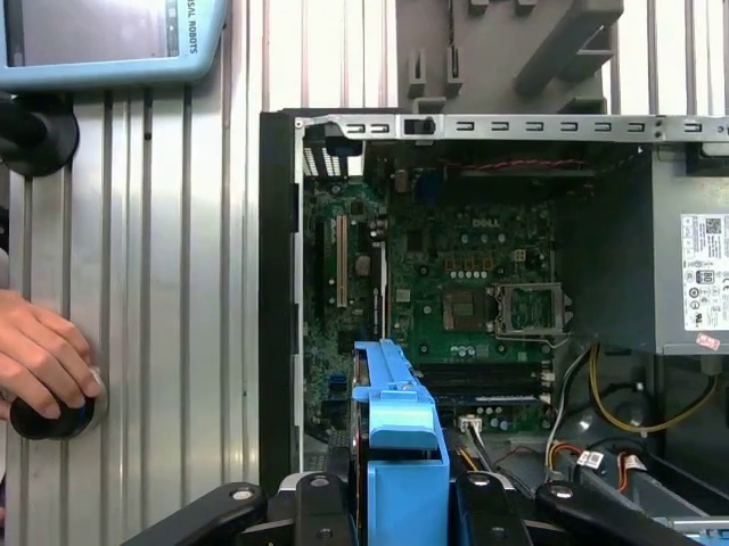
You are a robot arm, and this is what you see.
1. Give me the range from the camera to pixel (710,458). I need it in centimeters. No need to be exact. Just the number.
37
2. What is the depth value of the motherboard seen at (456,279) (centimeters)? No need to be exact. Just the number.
43
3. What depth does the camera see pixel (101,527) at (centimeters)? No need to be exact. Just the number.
44
